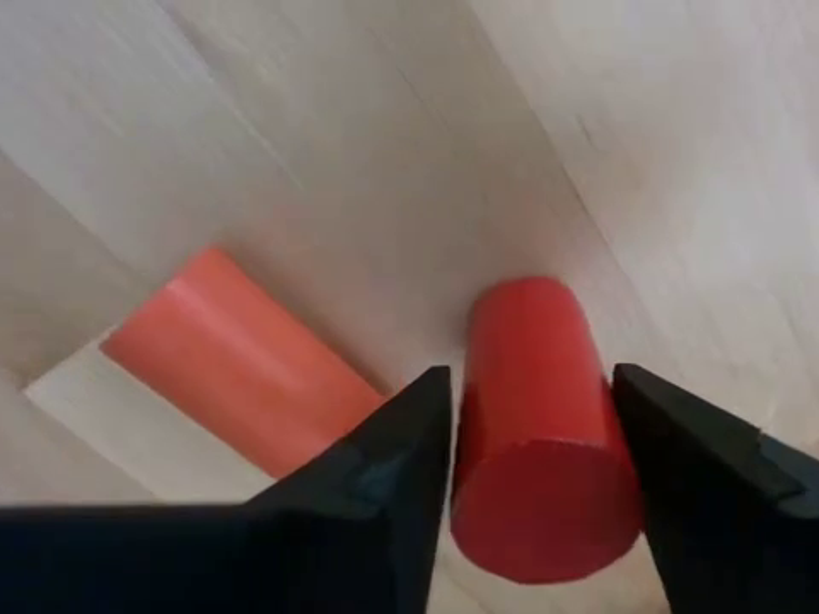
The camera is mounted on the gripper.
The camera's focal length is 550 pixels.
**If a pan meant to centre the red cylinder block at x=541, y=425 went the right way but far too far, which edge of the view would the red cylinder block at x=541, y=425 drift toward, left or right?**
left

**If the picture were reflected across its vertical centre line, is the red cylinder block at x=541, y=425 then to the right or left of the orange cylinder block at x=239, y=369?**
left

